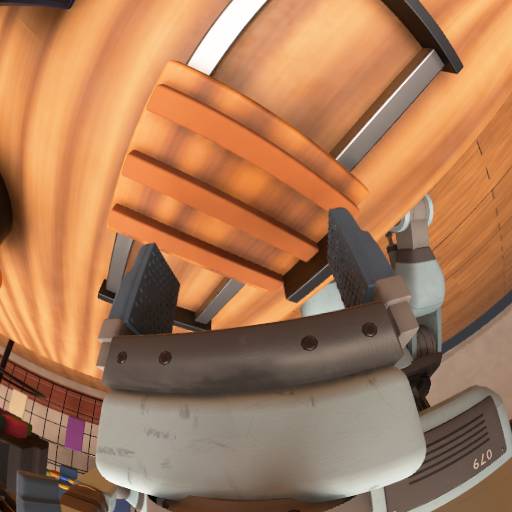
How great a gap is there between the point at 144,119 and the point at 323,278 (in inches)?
7.35

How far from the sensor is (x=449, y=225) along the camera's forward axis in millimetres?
1256

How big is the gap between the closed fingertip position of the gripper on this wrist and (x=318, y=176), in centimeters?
7.5

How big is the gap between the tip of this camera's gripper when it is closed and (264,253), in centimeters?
8.3

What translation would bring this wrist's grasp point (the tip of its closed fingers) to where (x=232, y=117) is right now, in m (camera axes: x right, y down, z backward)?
(-0.009, -0.085, 0.001)

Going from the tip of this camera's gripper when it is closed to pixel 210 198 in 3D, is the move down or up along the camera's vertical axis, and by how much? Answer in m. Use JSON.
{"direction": "up", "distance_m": 0.037}

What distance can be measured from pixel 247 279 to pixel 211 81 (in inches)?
6.58

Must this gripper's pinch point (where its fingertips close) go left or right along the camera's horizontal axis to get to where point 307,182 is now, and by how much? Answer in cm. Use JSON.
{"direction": "right", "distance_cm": 4.2}

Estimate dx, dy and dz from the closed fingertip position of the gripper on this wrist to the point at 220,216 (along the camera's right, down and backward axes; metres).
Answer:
(-0.020, -0.026, -0.037)

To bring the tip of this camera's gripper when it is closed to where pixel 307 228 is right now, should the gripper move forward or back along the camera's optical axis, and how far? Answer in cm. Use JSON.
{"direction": "forward", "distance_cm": 6.5}

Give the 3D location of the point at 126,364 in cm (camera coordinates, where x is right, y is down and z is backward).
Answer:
(-4.2, 3.6, -6.3)

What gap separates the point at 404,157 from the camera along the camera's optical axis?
20.4 centimetres

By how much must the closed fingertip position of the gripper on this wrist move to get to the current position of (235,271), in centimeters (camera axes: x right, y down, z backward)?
(-1.2, 1.7, -7.8)

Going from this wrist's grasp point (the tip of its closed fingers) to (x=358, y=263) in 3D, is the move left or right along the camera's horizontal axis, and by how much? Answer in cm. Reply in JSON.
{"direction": "right", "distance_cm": 4.6}

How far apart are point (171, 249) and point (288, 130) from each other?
0.130 meters

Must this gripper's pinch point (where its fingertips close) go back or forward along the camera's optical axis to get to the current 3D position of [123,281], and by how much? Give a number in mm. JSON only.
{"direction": "back", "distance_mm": 29}

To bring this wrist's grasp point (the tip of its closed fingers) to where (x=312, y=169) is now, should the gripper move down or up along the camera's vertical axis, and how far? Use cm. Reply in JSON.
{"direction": "up", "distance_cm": 6.0}

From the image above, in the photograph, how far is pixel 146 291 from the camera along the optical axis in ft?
0.343

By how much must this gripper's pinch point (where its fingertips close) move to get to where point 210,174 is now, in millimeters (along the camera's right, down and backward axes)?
(-26, -55, -26)

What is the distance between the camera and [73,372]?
3218 mm
